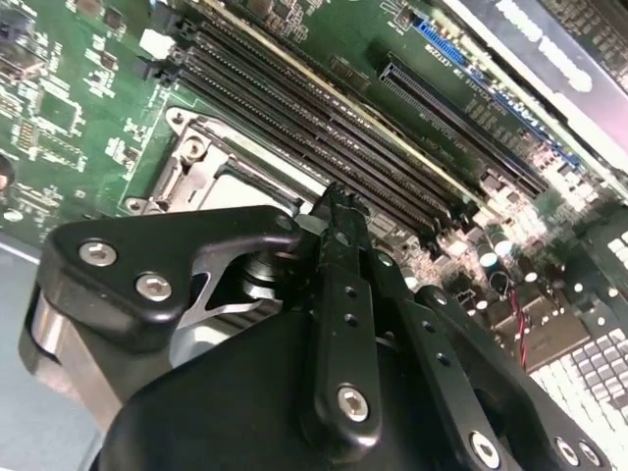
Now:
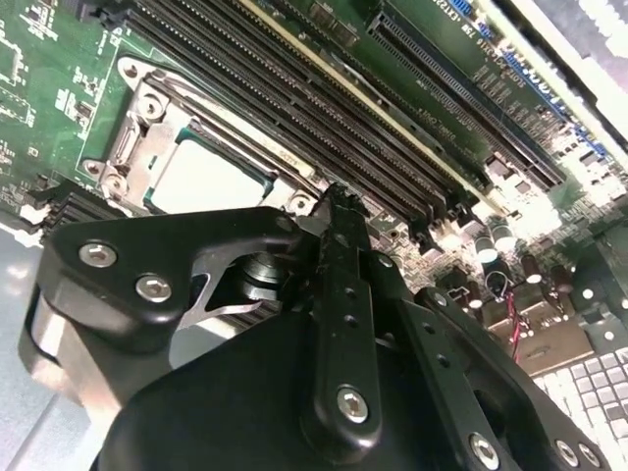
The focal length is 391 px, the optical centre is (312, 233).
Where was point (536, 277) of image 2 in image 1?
[532, 275]
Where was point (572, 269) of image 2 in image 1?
[562, 267]
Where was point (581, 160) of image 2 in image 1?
[558, 171]
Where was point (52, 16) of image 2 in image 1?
[112, 78]
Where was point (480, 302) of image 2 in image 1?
[485, 303]
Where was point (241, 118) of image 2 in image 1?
[272, 154]
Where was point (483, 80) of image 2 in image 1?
[473, 111]
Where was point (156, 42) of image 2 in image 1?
[201, 94]
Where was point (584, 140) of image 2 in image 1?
[559, 155]
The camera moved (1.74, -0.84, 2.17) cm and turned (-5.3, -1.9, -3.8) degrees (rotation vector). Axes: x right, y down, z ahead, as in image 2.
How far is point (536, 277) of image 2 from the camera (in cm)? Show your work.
Match in image 1: (532, 275)
Lens distortion: small
Corrected for the turn = (532, 275) rotated by (5.3, 1.9, 3.8) degrees = (546, 254)
Disparity in y = 254 - 277 = -23 px
Pixels from centre = 254 - 233 = 21 px
Depth = (focal length × move down - pixels from centre × move ahead) / disparity = (391 × (-0.84) - 21 × 2.17) / (-23) = (-328.44 - 45.57) / (-23) = -374.01 / (-23) = 16.3 cm
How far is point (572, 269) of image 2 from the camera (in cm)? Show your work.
Match in image 1: (562, 267)
Lens distortion: small
Corrected for the turn = (562, 267) rotated by (5.3, 1.9, 3.8) degrees = (577, 248)
Disparity in y = 248 - 269 = -21 px
Pixels from centre = 248 - 233 = 15 px
Depth = (focal length × move down - pixels from centre × move ahead) / disparity = (391 × (-0.84) - 15 × 2.17) / (-21) = (-328.44 - 32.55) / (-21) = -360.99 / (-21) = 17.2 cm
